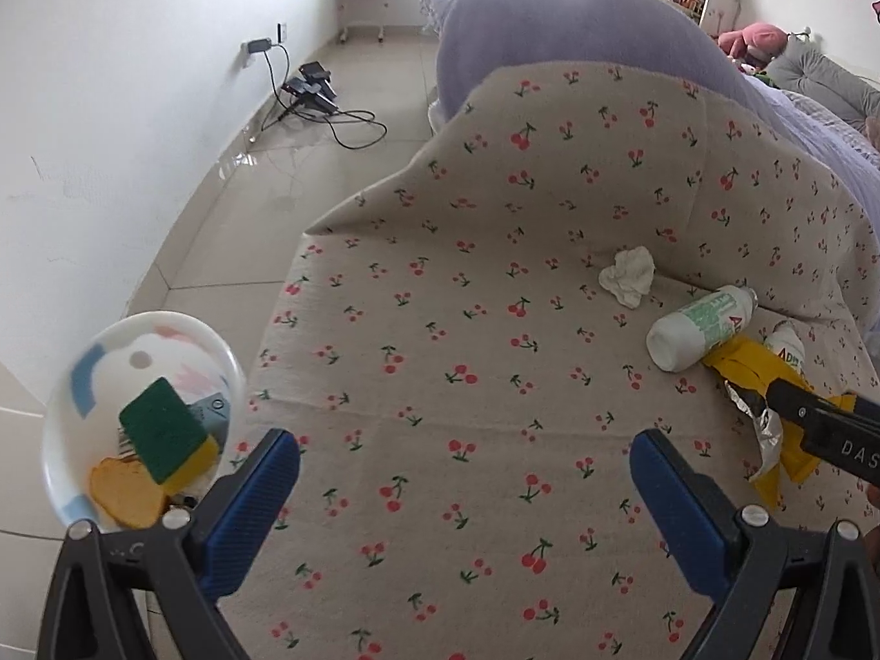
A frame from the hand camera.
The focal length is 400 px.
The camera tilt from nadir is 37 degrees.
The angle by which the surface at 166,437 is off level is 3 degrees.
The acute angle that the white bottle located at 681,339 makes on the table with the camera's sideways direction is 22 degrees.
